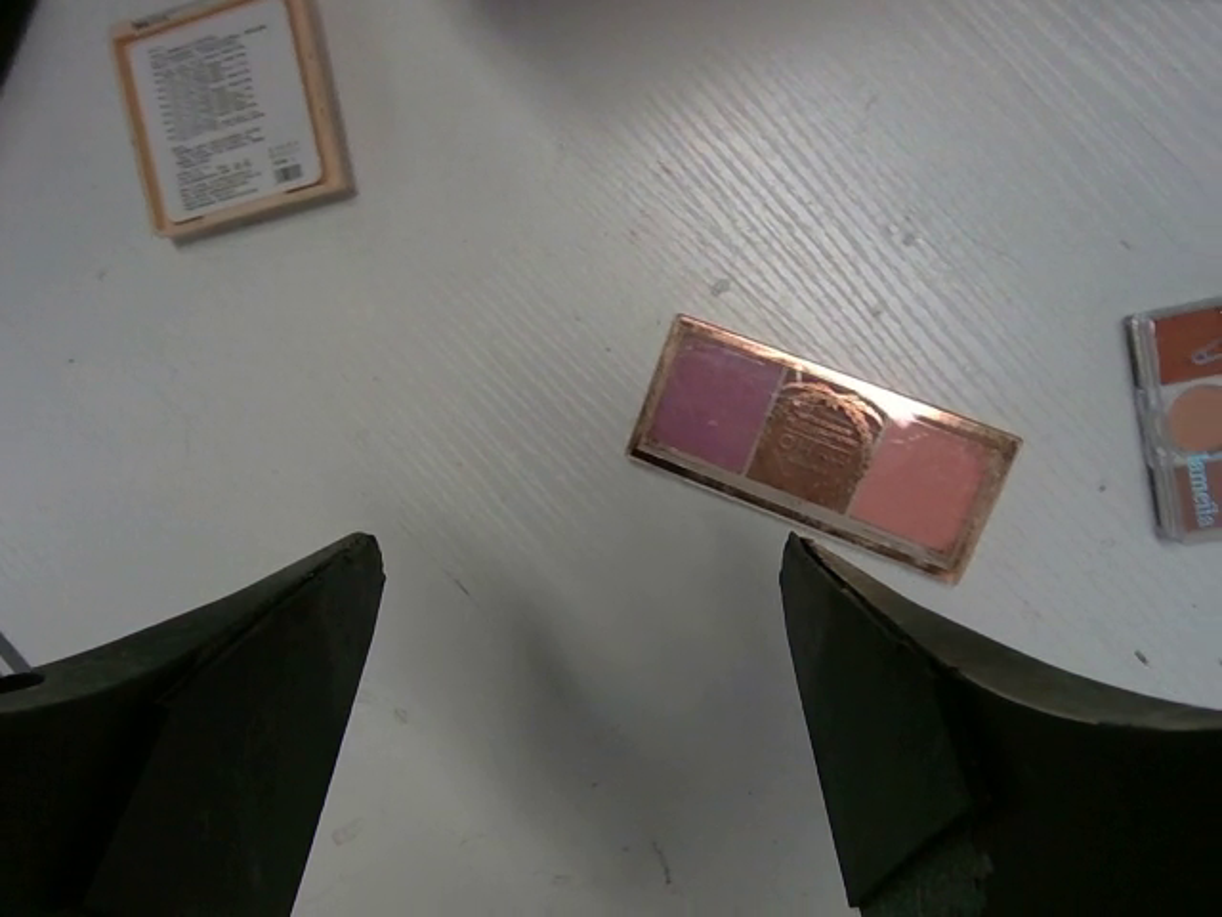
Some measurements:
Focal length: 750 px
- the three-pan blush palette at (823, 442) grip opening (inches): 1.8
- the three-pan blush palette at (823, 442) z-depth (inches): 8.8
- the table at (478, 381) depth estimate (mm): 245
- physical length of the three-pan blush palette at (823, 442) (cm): 10.6
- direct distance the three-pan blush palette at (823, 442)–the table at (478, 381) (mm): 111
